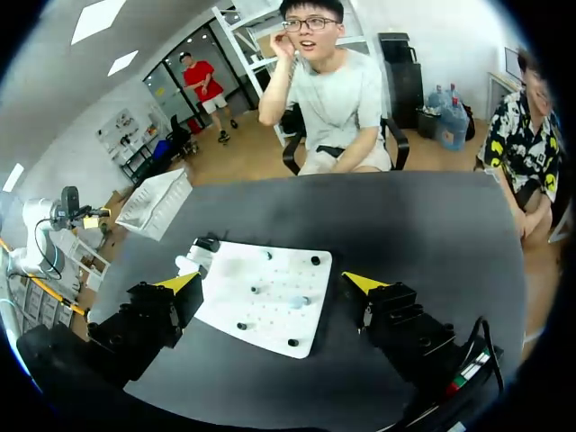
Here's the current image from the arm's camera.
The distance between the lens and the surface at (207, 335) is 25.1 centimeters.
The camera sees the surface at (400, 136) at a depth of 65.9 centimeters.
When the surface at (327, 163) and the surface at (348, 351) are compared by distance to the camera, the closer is the surface at (348, 351).
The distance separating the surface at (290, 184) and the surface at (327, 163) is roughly 39.0 centimeters.
